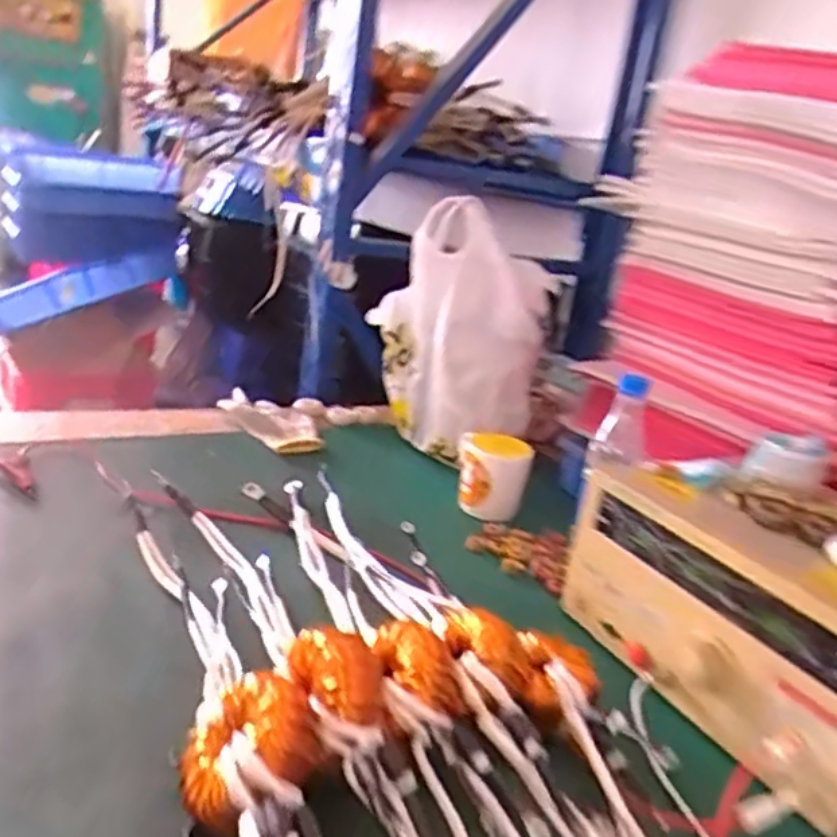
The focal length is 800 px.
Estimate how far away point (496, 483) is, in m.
0.994
